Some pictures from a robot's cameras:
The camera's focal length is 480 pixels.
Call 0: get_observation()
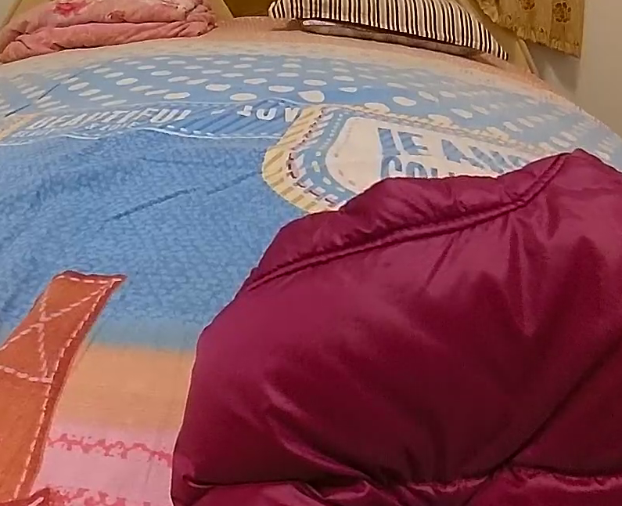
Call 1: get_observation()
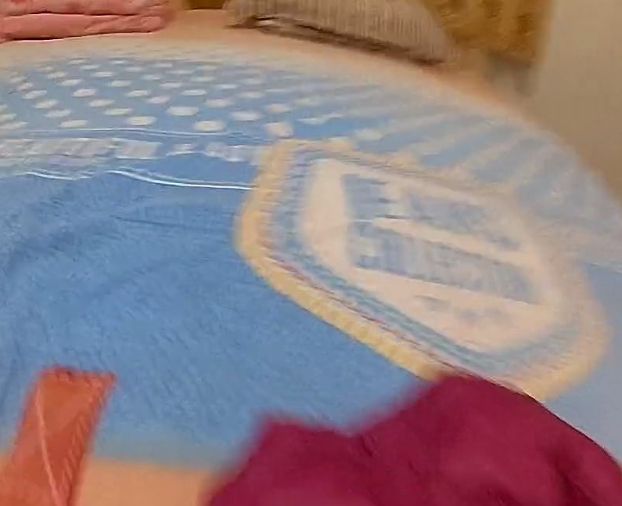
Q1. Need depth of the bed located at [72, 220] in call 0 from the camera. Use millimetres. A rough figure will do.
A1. The picture puts the bed located at [72, 220] in call 0 at a depth of 263 mm.

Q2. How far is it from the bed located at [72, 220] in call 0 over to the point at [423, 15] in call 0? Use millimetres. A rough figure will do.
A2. The bed located at [72, 220] in call 0 and the point at [423, 15] in call 0 are 1251 mm apart.

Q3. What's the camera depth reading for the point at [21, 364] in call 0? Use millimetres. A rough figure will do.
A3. The z-distance from the camera to the point at [21, 364] in call 0 is 163 mm.

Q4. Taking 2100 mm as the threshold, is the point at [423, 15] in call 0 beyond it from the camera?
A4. No

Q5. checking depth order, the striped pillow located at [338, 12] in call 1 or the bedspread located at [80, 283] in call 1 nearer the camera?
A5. Looking at the striped pillow located at [338, 12] in call 1 and the bedspread located at [80, 283] in call 1, the camera sits closer to the bedspread.

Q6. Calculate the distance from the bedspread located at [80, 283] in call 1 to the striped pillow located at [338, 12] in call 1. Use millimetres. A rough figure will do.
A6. The bedspread located at [80, 283] in call 1 and the striped pillow located at [338, 12] in call 1 are 1195 mm apart.

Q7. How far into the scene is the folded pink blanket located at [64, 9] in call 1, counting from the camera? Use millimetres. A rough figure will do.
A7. Looking through the camera, the folded pink blanket located at [64, 9] in call 1 is about 991 mm away.

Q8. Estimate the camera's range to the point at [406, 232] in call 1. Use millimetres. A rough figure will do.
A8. The camera depth at the point at [406, 232] in call 1 is 402 mm.

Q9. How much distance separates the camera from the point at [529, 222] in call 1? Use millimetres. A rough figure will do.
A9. Looking through the camera, the point at [529, 222] in call 1 is about 508 mm away.

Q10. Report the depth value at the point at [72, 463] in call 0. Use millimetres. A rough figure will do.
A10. The point at [72, 463] in call 0 is at a depth of 130 mm.

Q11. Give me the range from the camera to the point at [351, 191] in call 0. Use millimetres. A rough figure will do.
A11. The depth of the point at [351, 191] in call 0 is 323 mm.

